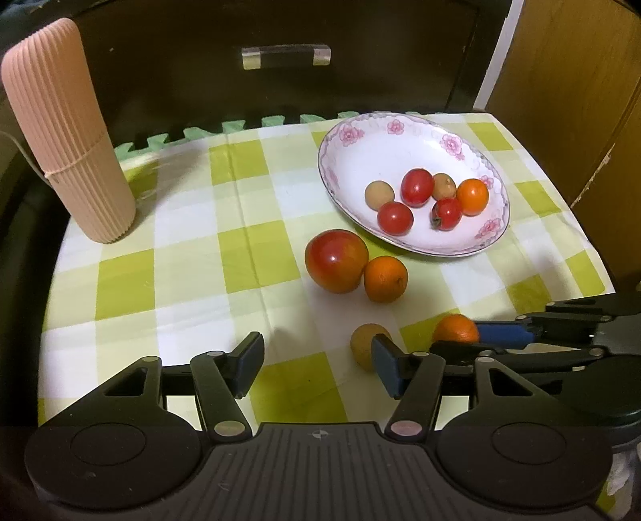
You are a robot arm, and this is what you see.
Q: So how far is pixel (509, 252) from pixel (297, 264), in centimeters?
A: 20.6 cm
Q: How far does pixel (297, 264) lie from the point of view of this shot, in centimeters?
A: 22.8 cm
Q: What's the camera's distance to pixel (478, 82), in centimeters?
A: 31.2 cm
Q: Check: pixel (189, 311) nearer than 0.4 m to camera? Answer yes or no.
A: Yes
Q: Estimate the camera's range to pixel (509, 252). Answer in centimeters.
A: 25.2 cm
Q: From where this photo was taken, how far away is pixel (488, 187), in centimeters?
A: 25.9 cm
